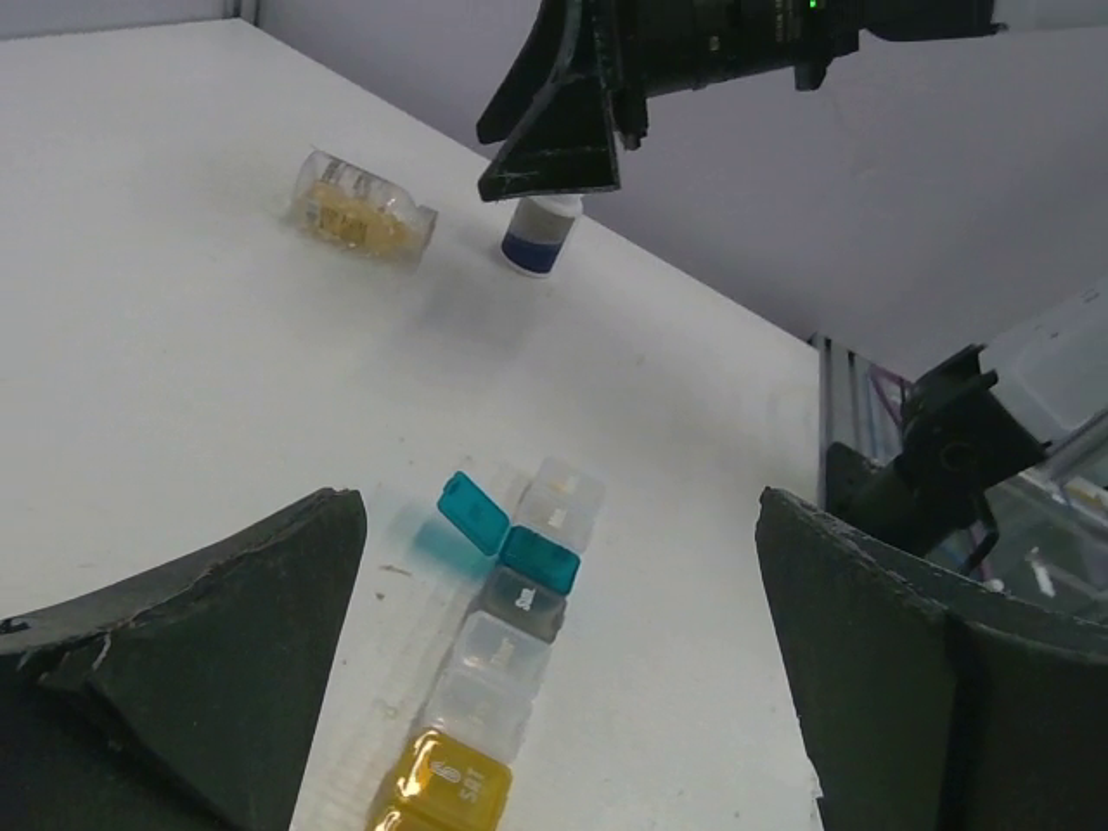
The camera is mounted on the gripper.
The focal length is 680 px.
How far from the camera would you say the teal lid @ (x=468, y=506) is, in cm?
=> 32.7 cm.
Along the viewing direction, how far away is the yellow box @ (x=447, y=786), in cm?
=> 24.2 cm.
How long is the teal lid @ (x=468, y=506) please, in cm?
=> 4.0 cm.
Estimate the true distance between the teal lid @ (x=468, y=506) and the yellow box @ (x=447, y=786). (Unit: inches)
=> 4.9 in.
